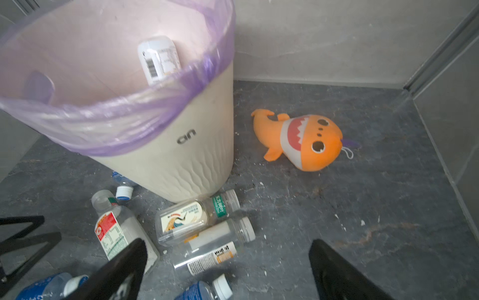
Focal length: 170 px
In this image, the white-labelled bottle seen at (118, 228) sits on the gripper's left.
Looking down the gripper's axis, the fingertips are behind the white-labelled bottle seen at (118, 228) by 15.6 centimeters.
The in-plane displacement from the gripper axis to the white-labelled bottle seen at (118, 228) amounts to 19.9 centimeters to the left and 17.2 centimeters down.
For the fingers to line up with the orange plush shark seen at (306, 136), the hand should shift 16.0 centimeters to the right.
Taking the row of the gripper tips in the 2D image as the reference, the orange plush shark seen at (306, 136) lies above it.
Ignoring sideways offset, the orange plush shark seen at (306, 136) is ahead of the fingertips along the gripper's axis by 24.7 centimeters.
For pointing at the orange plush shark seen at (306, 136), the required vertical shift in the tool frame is down.
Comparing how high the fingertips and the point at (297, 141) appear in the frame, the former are lower.
